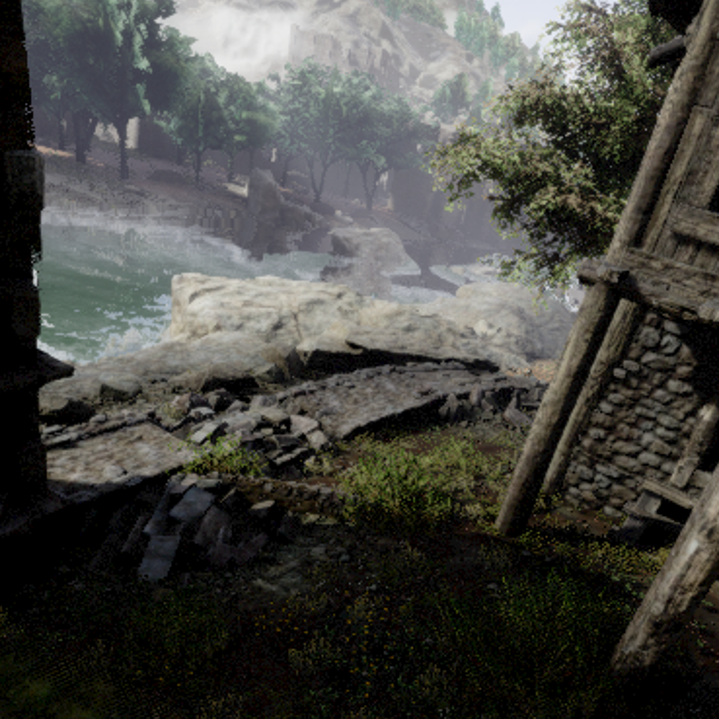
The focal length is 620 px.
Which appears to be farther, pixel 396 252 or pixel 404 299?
pixel 396 252

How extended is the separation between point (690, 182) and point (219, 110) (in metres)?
51.3

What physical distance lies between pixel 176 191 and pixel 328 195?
25.9 meters

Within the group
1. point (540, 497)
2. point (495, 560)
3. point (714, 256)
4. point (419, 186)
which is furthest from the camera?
point (419, 186)

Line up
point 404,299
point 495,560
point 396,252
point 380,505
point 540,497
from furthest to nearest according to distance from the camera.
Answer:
1. point 396,252
2. point 404,299
3. point 540,497
4. point 380,505
5. point 495,560

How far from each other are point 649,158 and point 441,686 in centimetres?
626

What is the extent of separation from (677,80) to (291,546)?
7307 millimetres

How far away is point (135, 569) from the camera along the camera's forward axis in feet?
25.3

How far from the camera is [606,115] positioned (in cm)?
1876

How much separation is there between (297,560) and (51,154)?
154 ft

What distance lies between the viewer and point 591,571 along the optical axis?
7.93m

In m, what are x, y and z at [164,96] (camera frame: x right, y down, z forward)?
(-12.30, -16.89, 45.56)

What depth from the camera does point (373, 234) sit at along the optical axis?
49.2 metres

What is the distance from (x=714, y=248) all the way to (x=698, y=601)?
13.2ft

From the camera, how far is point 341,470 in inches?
434

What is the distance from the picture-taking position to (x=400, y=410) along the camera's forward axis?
14087 mm

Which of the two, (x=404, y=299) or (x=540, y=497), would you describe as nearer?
(x=540, y=497)

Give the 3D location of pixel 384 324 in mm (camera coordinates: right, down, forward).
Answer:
(991, -1108, 21729)

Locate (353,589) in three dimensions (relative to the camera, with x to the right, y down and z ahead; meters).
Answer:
(-0.05, 2.80, 7.37)

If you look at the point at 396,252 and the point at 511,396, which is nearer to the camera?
the point at 511,396

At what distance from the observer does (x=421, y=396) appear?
50.1 feet

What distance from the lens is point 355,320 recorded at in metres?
22.2

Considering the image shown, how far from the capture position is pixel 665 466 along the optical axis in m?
9.41
